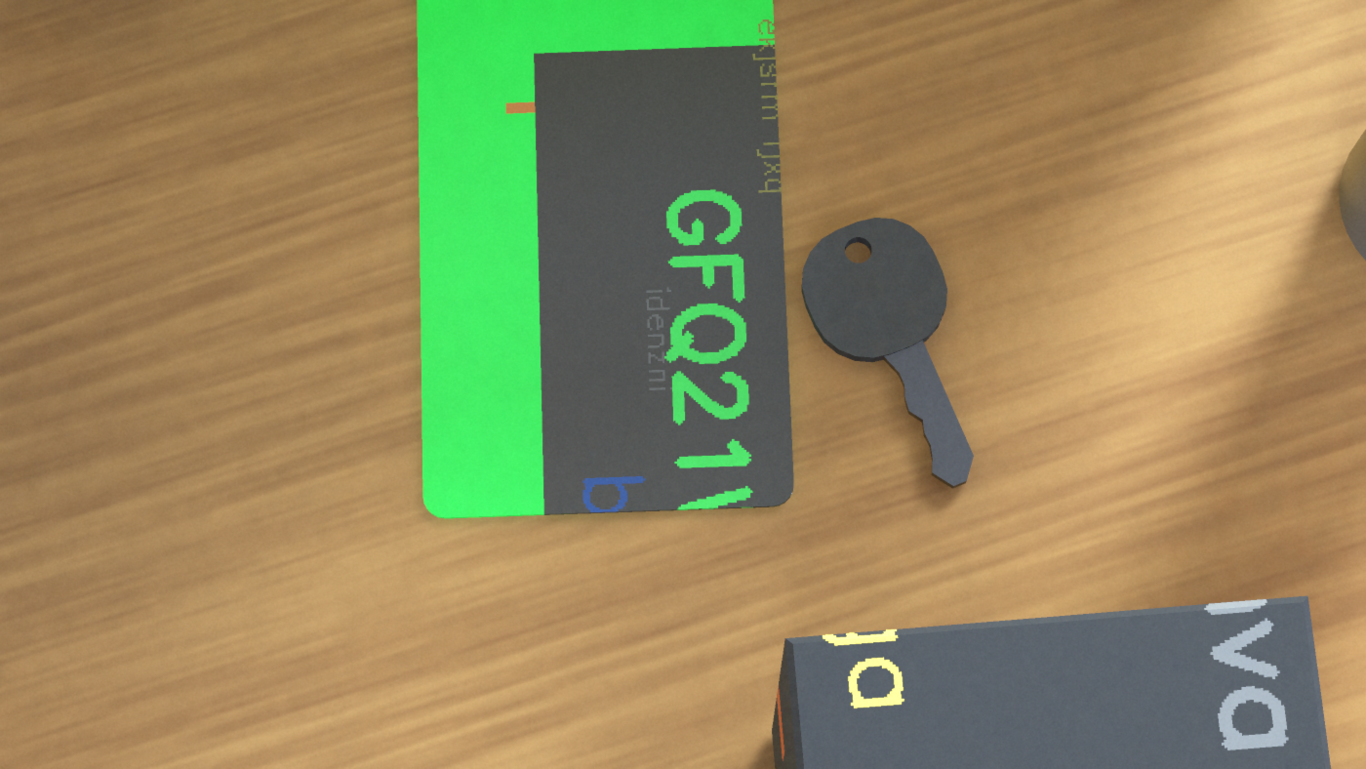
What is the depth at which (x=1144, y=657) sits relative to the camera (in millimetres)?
317

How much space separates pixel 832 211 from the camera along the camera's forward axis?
0.423 m

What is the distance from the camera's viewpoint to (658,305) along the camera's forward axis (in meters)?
0.419

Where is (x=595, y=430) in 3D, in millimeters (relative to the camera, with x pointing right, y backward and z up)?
(-13, -415, -7)

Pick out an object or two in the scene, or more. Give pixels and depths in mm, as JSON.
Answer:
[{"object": "key", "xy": [890, 322], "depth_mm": 416}]

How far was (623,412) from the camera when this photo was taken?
415 millimetres

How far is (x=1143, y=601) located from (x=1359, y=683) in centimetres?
3.3

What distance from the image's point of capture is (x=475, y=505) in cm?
41.2

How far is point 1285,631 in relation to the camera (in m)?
0.317

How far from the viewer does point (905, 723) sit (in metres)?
0.315

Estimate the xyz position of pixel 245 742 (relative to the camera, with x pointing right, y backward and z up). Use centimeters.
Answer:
(-6.3, -40.5, -5.1)

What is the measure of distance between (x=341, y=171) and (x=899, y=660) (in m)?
0.146

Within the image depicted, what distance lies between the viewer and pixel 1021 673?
0.316 meters

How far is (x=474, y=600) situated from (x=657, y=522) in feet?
0.094
